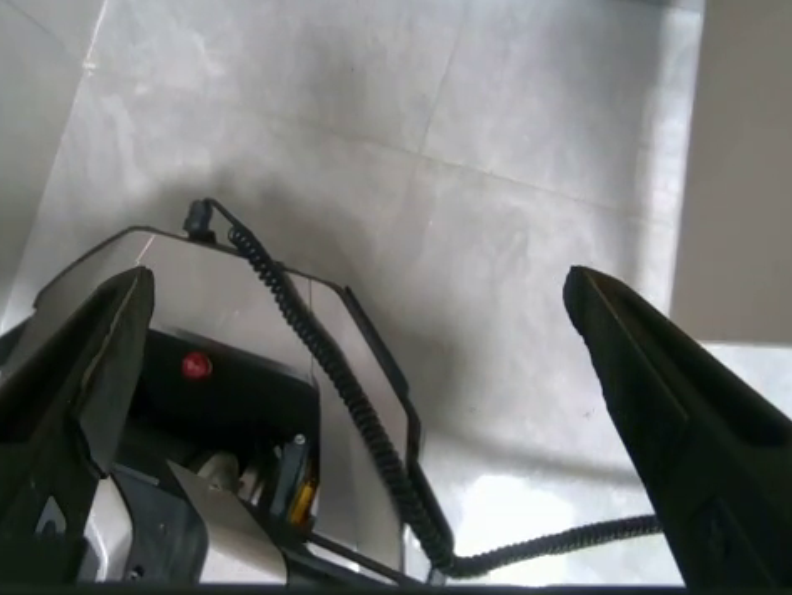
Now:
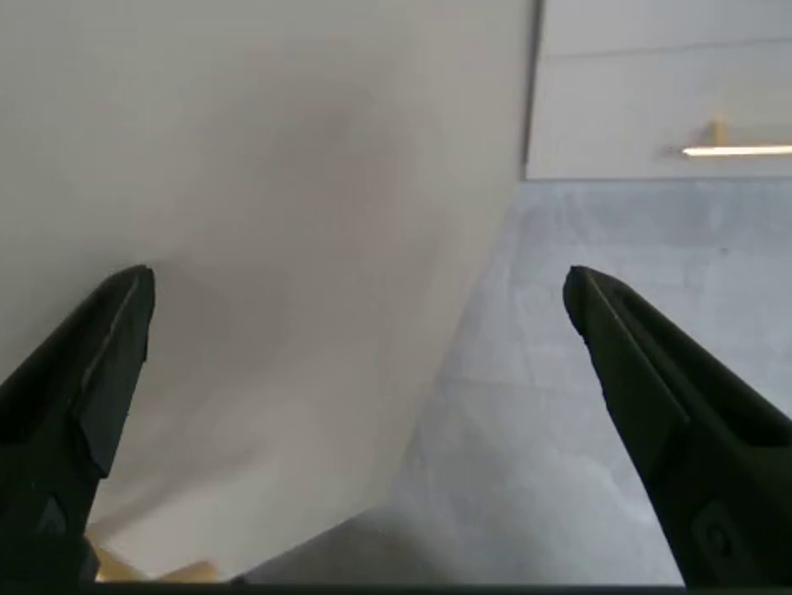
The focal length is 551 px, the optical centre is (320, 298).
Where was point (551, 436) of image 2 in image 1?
[638, 257]
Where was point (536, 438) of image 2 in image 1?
[623, 257]
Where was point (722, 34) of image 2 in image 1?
out of view
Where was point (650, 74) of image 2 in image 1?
out of view
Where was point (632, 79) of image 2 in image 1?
out of view
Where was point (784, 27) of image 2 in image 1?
out of view
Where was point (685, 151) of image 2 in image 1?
out of view
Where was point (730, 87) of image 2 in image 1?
out of view
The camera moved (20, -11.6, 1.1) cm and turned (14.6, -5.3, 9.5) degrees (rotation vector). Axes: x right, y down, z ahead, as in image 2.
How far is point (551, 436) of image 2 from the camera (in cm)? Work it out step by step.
Match in image 1: (638, 257)
Lens distortion: small
Without the rotation = (638, 257) rotated by (-14.6, 5.3, -9.5) degrees = (710, 340)
Parallax in x = 710 − 551 = 159 px
Pixels from centre = 710 − 320 = 390 px
Depth = (focal length × move right − pixels from centre × move ahead) ÷ parallax = (551 × 20 − 390 × 1.1) ÷ 159 = (11020 − 429) ÷ 159 = 10591 ÷ 159 = 66.6 cm
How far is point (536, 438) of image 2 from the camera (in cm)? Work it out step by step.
Match in image 1: (623, 257)
Lens distortion: small
Without the rotation = (623, 257) rotated by (-14.6, 5.3, -9.5) degrees = (694, 342)
Parallax in x = 694 − 536 = 158 px
Pixels from centre = 694 − 320 = 374 px
Depth = (focal length × move right − pixels from centre × move ahead) ÷ parallax = (551 × 20 − 374 × 1.1) ÷ 158 = (11020 − 411.4) ÷ 158 = 10608.6 ÷ 158 = 67.1 cm
